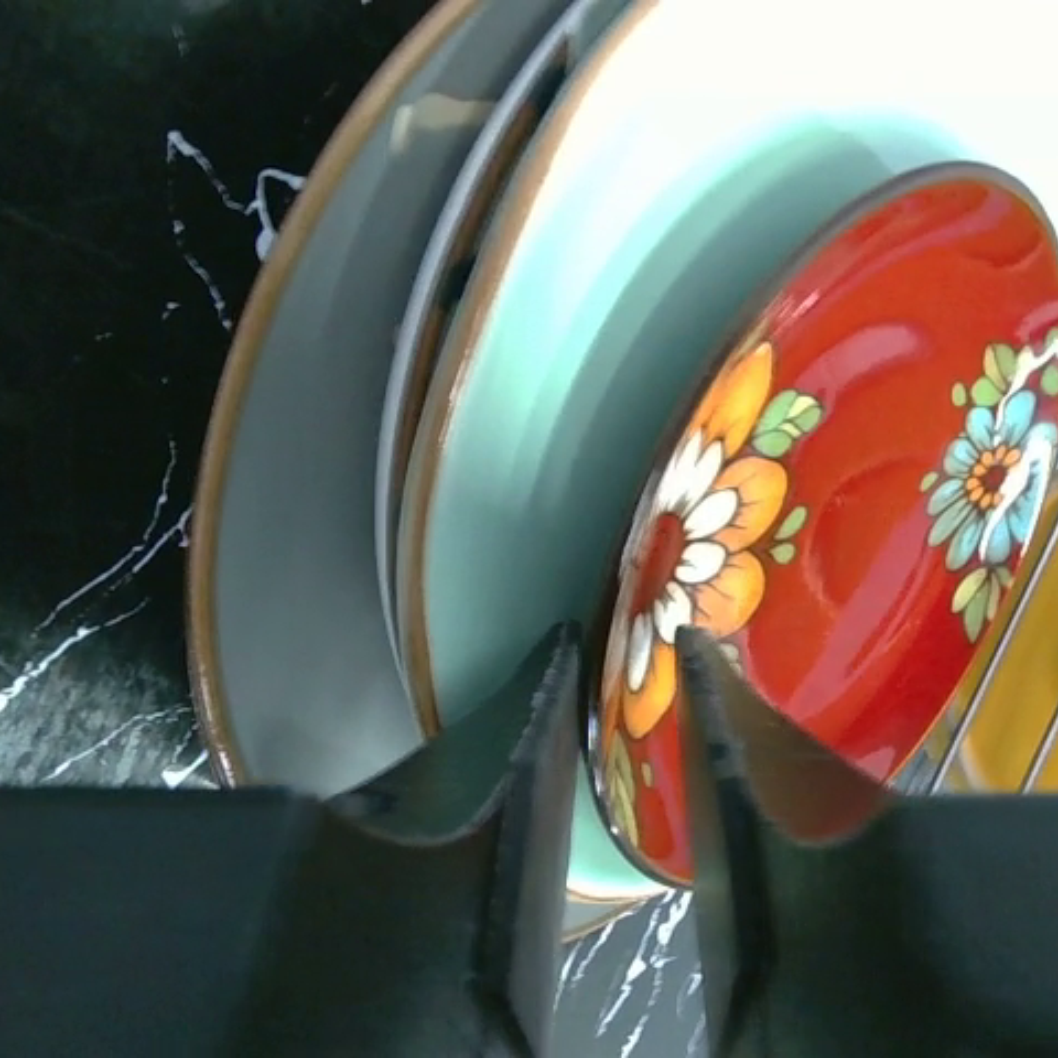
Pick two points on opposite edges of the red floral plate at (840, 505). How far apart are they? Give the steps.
Actual size ≈ 14.2 cm
Edge pixels: (638, 865), (1029, 195)
Size in pixels = sqrt((1029 - 638)^2 + (865 - 195)^2) = 776 px
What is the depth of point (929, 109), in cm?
14.5
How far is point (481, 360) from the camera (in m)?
0.10
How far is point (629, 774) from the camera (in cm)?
14.4
